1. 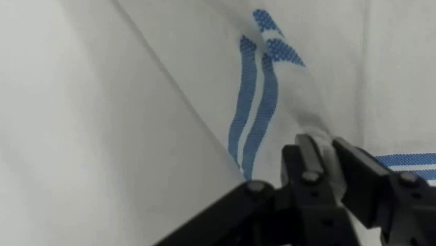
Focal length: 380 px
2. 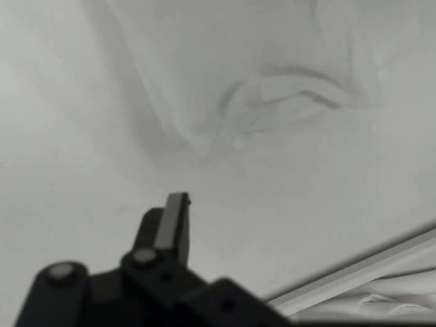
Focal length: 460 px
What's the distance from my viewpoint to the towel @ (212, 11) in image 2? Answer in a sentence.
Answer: The depth is 30.4 cm.
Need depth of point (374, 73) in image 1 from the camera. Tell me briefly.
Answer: Around 29.9 cm.
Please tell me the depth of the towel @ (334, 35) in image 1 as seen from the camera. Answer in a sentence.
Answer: The depth is 29.4 cm.
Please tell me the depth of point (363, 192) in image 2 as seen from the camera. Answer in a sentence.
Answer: Its depth is about 41.3 cm.
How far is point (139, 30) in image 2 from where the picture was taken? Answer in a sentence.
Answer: It's about 31.4 cm away.
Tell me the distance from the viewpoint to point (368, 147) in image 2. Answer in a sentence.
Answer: Point (368, 147) in image 2 sits about 38.3 cm away.
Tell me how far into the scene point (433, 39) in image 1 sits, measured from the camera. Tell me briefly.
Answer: Somewhere near 29.4 cm.
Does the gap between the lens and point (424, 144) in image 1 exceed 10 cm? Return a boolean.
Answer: true
